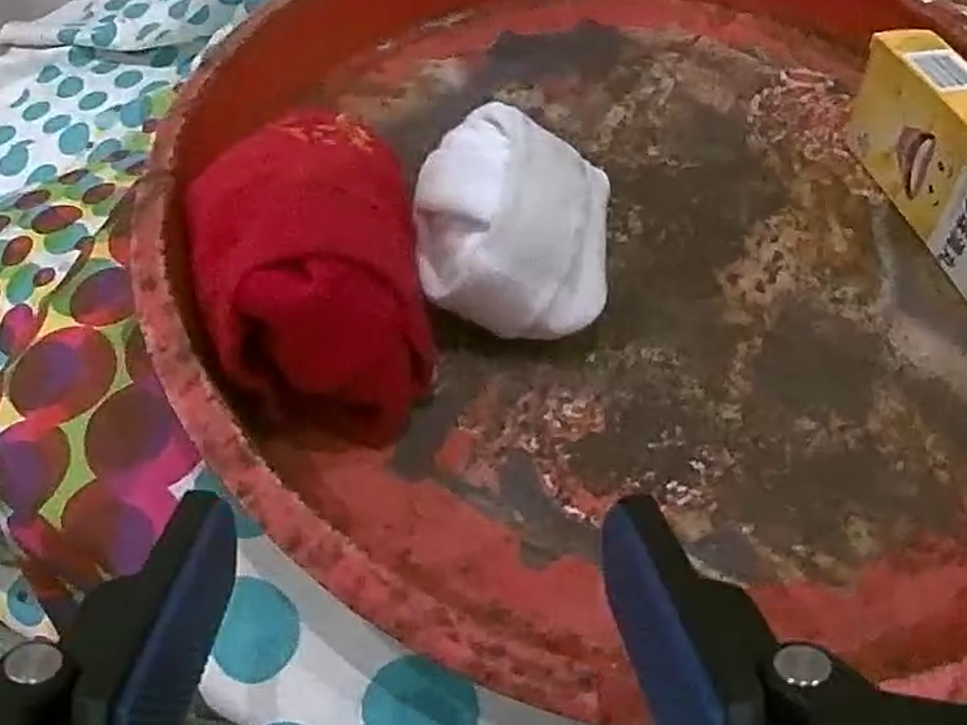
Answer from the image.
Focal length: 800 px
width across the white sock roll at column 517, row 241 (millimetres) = 51
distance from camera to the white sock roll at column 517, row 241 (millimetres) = 193
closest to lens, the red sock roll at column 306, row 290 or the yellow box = red sock roll
